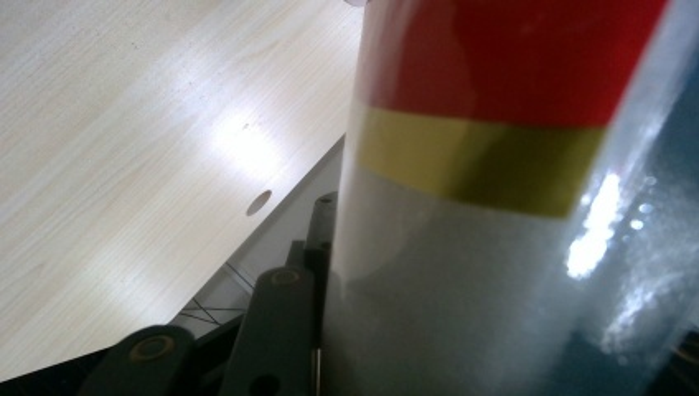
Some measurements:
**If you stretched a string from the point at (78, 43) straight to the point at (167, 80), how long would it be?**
5.8 cm

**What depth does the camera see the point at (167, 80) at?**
21.7 cm

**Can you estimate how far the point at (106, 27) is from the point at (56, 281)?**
20.5 cm

